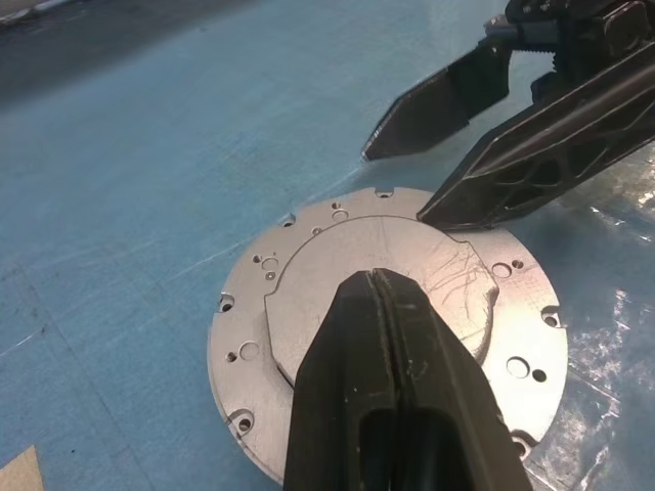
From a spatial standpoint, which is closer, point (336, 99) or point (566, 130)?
point (566, 130)

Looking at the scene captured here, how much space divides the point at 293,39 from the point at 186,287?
25.0 centimetres

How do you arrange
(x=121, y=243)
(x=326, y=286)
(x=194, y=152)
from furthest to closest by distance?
(x=194, y=152)
(x=121, y=243)
(x=326, y=286)

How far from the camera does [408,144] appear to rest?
0.182 metres

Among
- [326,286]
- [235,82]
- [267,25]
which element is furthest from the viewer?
[267,25]

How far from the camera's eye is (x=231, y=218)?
204 millimetres

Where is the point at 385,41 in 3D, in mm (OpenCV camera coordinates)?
(43, -163, 315)

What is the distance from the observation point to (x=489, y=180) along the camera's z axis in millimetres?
116

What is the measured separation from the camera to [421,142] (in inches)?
7.19

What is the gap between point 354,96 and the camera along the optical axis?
26.6 centimetres

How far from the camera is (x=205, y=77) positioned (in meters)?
0.308

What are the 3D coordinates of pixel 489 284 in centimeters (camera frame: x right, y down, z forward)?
(4.5, 1.0, 11.4)

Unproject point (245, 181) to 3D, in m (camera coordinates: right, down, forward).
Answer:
(-0.047, -0.037, 0.221)

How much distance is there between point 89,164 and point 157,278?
0.117m

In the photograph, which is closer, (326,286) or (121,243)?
(326,286)

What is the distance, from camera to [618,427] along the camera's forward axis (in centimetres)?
12.5

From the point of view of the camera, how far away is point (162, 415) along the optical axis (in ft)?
0.469

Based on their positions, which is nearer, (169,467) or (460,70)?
(169,467)

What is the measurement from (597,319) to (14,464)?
0.212 m

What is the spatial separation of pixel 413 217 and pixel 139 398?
11.9 cm

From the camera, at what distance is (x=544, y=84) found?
0.163m

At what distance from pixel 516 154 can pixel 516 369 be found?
58 millimetres

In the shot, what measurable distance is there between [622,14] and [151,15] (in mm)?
428
